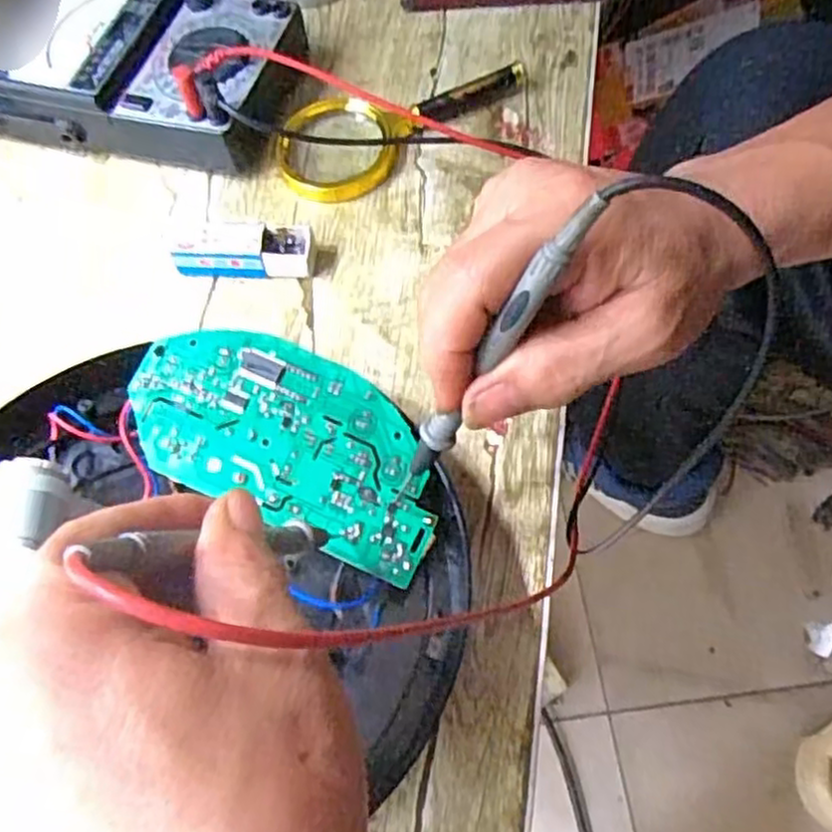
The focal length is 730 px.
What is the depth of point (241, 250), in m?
0.380
